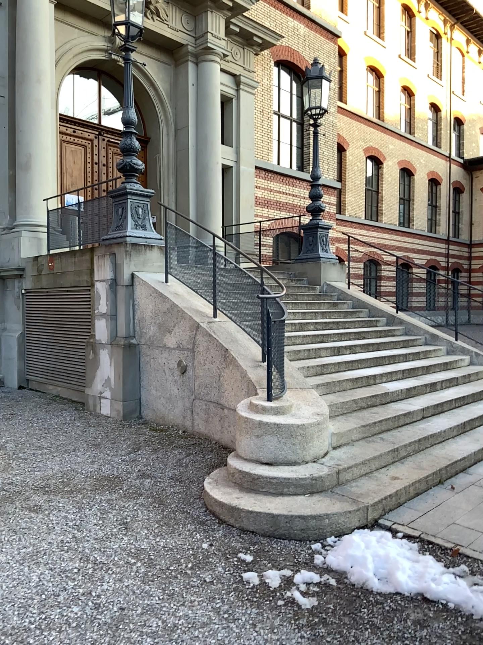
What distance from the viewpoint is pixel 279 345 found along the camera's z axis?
4754mm

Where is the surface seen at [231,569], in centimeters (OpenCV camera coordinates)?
(-5, 151, 317)

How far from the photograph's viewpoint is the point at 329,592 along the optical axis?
2973 millimetres

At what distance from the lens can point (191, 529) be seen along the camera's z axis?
3.67 metres

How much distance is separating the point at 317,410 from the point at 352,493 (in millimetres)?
755

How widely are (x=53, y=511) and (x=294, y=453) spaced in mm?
1854

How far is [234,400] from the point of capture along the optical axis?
4.80m

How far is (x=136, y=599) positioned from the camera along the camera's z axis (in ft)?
9.28

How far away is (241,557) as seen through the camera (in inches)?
131

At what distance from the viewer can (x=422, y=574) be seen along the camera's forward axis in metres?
3.14

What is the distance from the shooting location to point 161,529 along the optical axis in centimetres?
365

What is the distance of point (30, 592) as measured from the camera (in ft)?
9.46

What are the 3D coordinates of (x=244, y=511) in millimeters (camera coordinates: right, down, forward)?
(25, 1362, 3701)

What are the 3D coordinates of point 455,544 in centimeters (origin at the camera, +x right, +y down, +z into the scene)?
(142, 151, 351)
